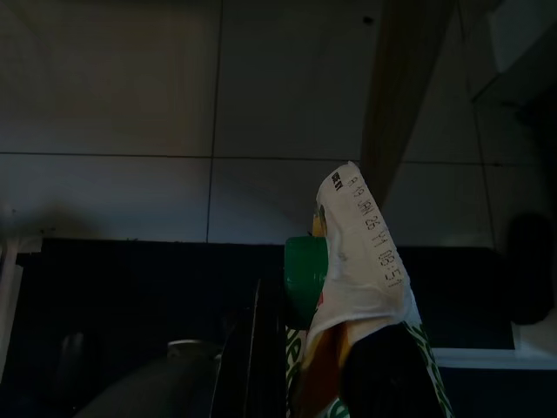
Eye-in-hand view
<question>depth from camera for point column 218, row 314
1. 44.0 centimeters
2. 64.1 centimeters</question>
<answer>2</answer>
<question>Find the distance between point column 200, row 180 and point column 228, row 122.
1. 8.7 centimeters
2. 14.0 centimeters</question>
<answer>2</answer>
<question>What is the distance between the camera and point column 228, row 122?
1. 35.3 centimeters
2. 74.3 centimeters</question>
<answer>2</answer>
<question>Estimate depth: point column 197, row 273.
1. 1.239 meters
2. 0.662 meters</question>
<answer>2</answer>
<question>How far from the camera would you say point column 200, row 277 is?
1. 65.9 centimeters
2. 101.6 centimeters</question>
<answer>1</answer>
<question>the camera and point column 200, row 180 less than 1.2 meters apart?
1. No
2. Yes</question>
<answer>2</answer>
